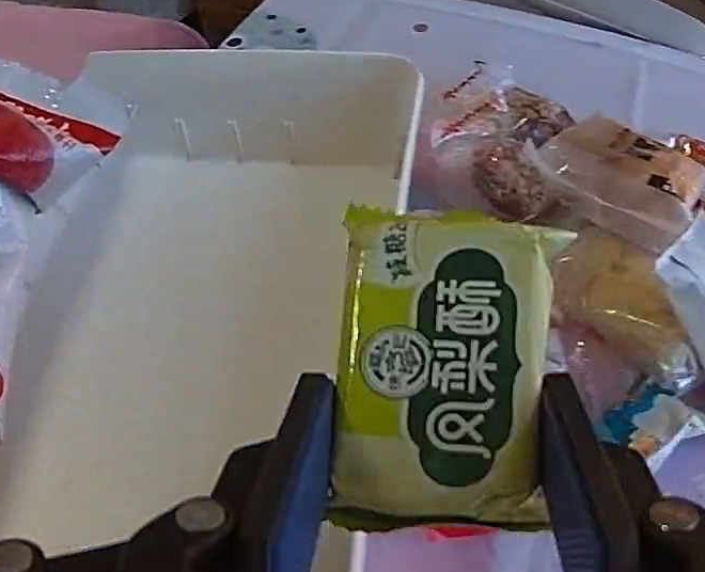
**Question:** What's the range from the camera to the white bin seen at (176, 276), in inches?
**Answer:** It's 15.1 in away.

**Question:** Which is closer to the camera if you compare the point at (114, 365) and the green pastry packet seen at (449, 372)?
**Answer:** Closer: the green pastry packet seen at (449, 372)

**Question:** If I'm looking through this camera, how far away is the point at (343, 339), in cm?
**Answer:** Roughly 12.3 cm.

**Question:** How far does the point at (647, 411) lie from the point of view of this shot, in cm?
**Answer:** The camera is 28.7 cm from the point at (647, 411).

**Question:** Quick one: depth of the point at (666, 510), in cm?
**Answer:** 7.7 cm, roughly.

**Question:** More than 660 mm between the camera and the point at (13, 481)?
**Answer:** Nope.

